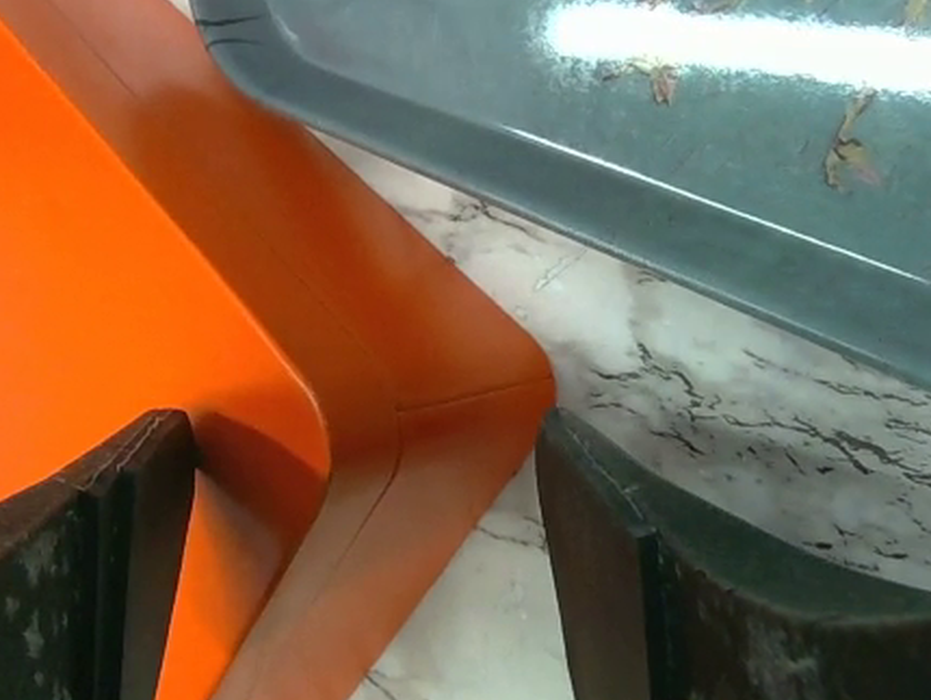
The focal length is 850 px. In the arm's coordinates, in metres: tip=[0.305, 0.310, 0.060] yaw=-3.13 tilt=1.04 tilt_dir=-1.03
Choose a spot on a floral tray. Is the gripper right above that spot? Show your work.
Floral tray: pixel (752, 40)
Where the gripper would land: (367, 429)
Gap right in the picture ≈ 0.054 m
Gap up in the picture ≈ 0.064 m
Picture right, in the arm's axes = (cos(yaw), sin(yaw)) = (cos(-3.13), sin(-3.13)) = (-1.000, -0.012)
Picture up, in the arm's axes = (-sin(yaw), cos(yaw)) = (0.012, -1.000)
Move = gap right × picture right + gap up × picture up = 0.054 × (-1.000, -0.012) + 0.064 × (0.012, -1.000) = (-0.053, -0.065) m
New position = tip + move = (0.305, 0.310) + (-0.053, -0.065) = (0.252, 0.245) m
Distance to move = √((-0.053)² + (-0.065)²) = 0.084 m
Lined up (within 0.02 m)? 0.084 ≥ 0.02, so no
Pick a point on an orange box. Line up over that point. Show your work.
Orange box: pixel (16, 224)
Where the gripper would land: (367, 429)
Gap right in the picture ≈ -0.081 m
Gap up in the picture ≈ 0.040 m
Picture right, in the arm's axes = (cos(yaw), sin(yaw)) = (cos(-3.13), sin(-3.13)) = (-1.000, -0.012)
Picture up, in the arm's axes = (-sin(yaw), cos(yaw)) = (0.012, -1.000)
Move = gap right × picture right + gap up × picture up = -0.081 × (-1.000, -0.012) + 0.040 × (0.012, -1.000) = (0.081, -0.039) m
New position = tip + move = (0.305, 0.310) + (0.081, -0.039) = (0.386, 0.271) m
Distance to move = √(0.081² + (-0.039)²) = 0.090 m
Lined up before the move (within 0.02 m)? 0.090 ≥ 0.02, so no
